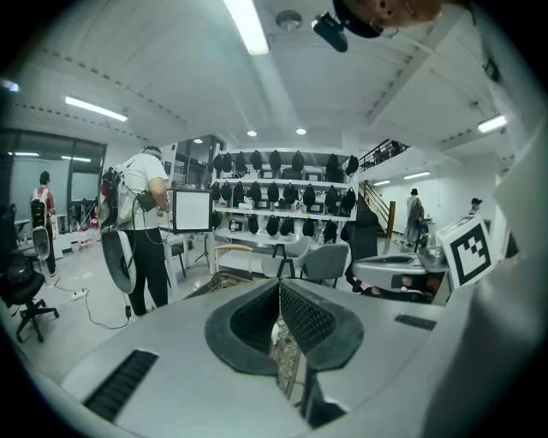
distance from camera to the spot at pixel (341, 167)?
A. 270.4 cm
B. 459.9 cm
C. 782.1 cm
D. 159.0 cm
D
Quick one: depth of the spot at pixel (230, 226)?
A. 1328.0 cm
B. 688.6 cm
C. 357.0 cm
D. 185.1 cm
D
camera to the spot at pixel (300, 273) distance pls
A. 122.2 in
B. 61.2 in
B
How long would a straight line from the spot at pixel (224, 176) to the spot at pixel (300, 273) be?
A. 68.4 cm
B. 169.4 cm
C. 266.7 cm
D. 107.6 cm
B
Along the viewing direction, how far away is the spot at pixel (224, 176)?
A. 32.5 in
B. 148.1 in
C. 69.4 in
C
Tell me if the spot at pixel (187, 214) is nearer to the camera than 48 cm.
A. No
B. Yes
A
